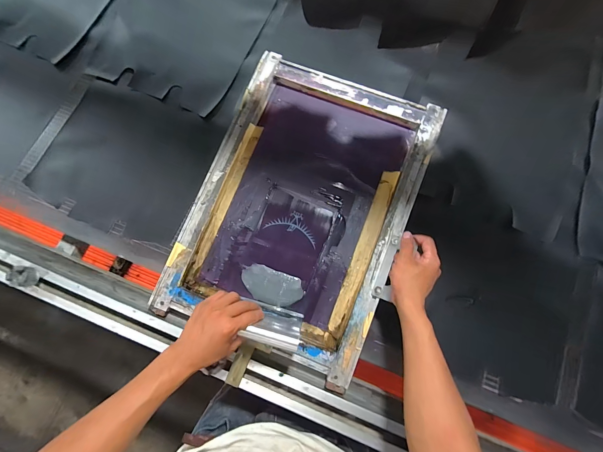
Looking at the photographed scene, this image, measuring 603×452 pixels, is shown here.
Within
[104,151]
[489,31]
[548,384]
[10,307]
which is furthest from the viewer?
[10,307]

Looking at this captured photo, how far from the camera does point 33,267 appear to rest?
0.554 metres

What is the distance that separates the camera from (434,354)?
1.315 feet

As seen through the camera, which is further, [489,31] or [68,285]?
[68,285]

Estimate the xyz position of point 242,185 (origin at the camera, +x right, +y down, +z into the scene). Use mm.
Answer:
(-122, -84, 604)

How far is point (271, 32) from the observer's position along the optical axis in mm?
730

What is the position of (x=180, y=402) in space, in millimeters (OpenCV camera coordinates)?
(-481, 701, 1152)

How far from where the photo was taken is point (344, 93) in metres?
0.602

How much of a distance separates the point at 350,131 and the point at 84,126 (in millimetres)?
611

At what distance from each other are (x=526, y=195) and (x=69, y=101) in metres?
1.029

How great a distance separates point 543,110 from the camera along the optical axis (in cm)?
69.7

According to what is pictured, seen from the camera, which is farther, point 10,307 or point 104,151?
point 10,307

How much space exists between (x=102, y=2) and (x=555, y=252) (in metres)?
1.214

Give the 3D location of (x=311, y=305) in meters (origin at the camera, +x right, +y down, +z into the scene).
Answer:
(0.020, 0.154, 0.563)

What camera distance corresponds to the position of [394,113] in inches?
23.30

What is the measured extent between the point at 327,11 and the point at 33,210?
695 mm

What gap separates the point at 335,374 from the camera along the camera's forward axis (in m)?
0.519

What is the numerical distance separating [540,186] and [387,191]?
0.973 ft

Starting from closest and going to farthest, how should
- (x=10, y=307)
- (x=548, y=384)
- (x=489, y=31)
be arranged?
1. (x=489, y=31)
2. (x=548, y=384)
3. (x=10, y=307)

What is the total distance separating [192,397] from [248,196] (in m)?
0.980

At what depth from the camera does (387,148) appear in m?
0.602

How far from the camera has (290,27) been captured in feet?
2.371

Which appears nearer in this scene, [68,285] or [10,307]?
[68,285]
